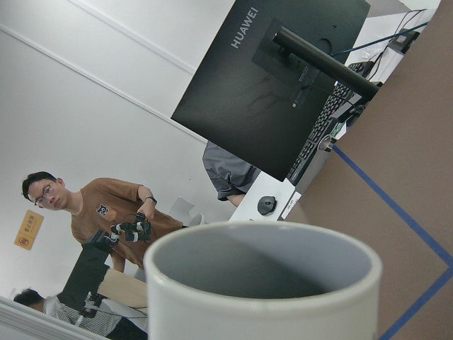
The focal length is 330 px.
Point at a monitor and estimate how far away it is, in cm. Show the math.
Position in the image: (244, 100)
Endpoints: (216, 34), (328, 94)
Size in pixels = sqrt((328 - 216)**2 + (94 - 34)**2) = 127 px
True size ~ 31.0 cm
Distance = focal length * true size / size in pixels = 330 * 31.0 / 127 = 80.6 cm
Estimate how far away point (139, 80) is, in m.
2.511
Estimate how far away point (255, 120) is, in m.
0.777
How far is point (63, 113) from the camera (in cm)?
257.0
